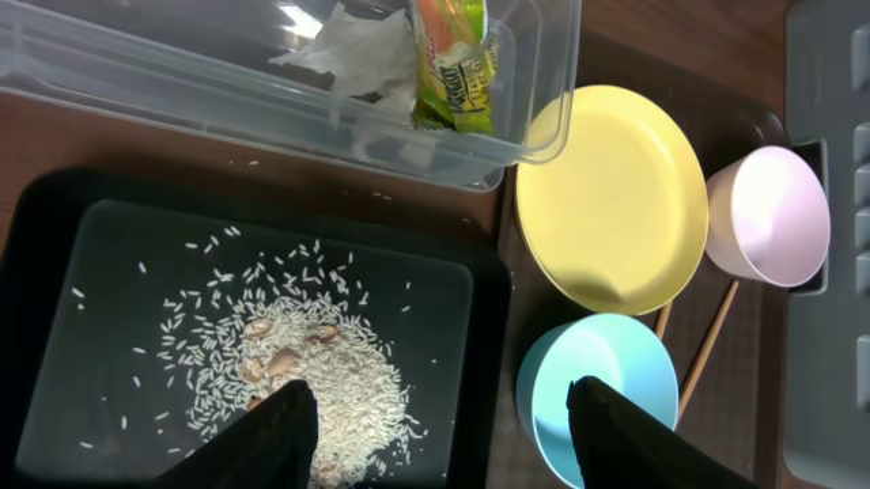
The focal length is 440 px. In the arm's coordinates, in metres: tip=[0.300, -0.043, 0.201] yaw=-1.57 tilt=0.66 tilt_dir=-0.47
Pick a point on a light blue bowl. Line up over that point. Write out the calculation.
Light blue bowl: at (605, 347)
Where the gripper would land: (330, 332)
Error right in the image ≈ 0.201 m
Error up in the image ≈ -0.012 m
Image right, in the arm's axes = (cos(yaw), sin(yaw)) = (cos(-1.57), sin(-1.57)) = (0.001, -1.000)
Image up, in the arm's axes = (-sin(yaw), cos(yaw)) = (1.000, 0.001)
Move = error right × image right + error up × image up = 0.201 × (0.001, -1.000) + (-0.012) × (1.000, 0.001) = (-0.012, -0.201) m
Goal = tip + move = (0.300, -0.043) + (-0.012, -0.201) = (0.288, -0.244) m
Distance to move = √((-0.012)² + (-0.201)²) = 0.201 m
Lined up already (within 0.02 m)? 0.201 ≥ 0.02, so no
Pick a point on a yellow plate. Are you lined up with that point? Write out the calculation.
Yellow plate: at (612, 201)
Where the gripper would land: (330, 332)
Error right in the image ≈ 0.223 m
Error up in the image ≈ 0.105 m
Image right, in the arm's axes = (cos(yaw), sin(yaw)) = (cos(-1.57), sin(-1.57)) = (0.001, -1.000)
Image up, in the arm's axes = (-sin(yaw), cos(yaw)) = (1.000, 0.001)
Move = error right × image right + error up × image up = 0.223 × (0.001, -1.000) + 0.105 × (1.000, 0.001) = (0.105, -0.223) m
Goal = tip + move = (0.300, -0.043) + (0.105, -0.223) = (0.405, -0.266) m
Distance to move = √(0.105² + (-0.223)²) = 0.246 m
Lined up (within 0.02 m)? 0.246 ≥ 0.02, so no
